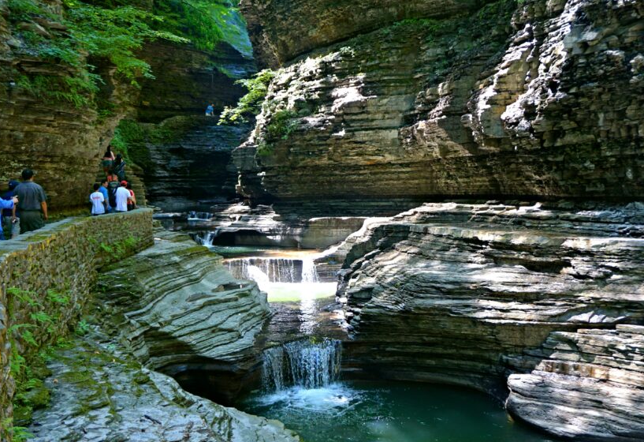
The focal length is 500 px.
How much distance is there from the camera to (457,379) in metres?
11.3

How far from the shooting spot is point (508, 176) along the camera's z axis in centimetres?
1611

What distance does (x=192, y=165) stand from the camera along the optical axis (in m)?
30.8

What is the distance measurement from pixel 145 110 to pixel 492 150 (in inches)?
886

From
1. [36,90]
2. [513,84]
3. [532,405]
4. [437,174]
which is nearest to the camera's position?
[532,405]

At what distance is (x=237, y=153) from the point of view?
2633cm

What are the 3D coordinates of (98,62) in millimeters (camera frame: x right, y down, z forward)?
(-6952, -4939, 15840)

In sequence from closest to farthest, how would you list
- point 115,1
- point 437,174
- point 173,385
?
point 173,385, point 437,174, point 115,1

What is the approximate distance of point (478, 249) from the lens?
11966mm

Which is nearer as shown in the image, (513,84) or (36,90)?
(36,90)

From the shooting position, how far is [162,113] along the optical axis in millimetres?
31380

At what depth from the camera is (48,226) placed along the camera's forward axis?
27.5 feet

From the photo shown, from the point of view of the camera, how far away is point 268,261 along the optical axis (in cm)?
1882

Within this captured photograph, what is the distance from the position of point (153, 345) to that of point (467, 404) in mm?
6595

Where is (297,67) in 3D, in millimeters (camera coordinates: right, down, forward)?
(-1169, -7424, 24179)

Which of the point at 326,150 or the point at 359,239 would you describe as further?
the point at 326,150

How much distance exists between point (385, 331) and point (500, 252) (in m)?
3.25

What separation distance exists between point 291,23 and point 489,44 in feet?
35.1

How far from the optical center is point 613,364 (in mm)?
8992

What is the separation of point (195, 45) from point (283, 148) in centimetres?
1188

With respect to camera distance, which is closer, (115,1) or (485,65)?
(485,65)

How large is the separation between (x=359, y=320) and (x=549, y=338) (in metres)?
4.30

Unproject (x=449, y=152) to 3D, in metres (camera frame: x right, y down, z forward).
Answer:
(4.64, -2.48, 17.95)
